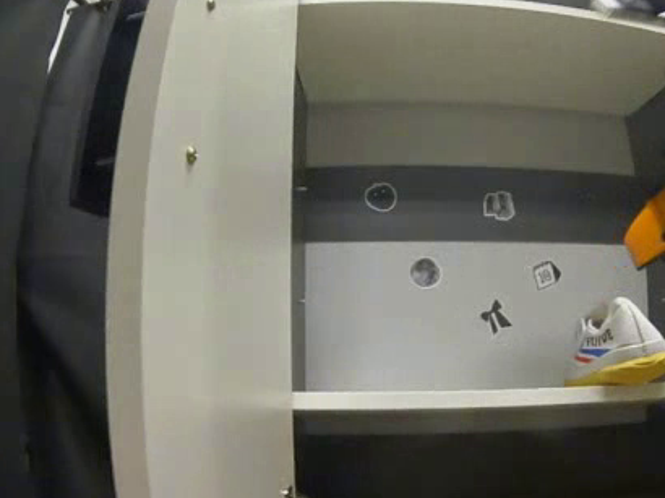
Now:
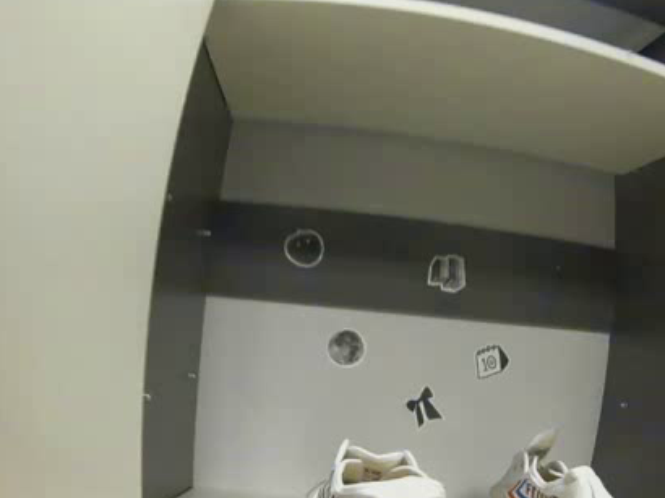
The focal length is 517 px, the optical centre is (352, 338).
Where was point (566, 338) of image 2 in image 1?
[604, 250]
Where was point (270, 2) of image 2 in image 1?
[326, 6]
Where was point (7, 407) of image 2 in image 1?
[235, 213]
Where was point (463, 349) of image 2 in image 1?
[521, 266]
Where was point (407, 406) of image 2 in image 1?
[482, 317]
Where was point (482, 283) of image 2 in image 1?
[528, 211]
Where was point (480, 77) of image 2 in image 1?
[495, 47]
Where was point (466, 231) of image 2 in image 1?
[509, 172]
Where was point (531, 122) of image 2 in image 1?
[542, 80]
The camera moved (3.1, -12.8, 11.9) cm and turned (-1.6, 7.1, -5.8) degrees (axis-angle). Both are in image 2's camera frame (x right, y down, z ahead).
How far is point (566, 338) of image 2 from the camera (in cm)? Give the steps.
In image 1: (604, 250)
Lens distortion: too large to triangulate
Depth by eye ≈ 60.6 cm
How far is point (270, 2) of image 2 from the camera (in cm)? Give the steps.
In image 1: (326, 6)
Lens distortion: too large to triangulate
Depth by eye ≈ 32.3 cm
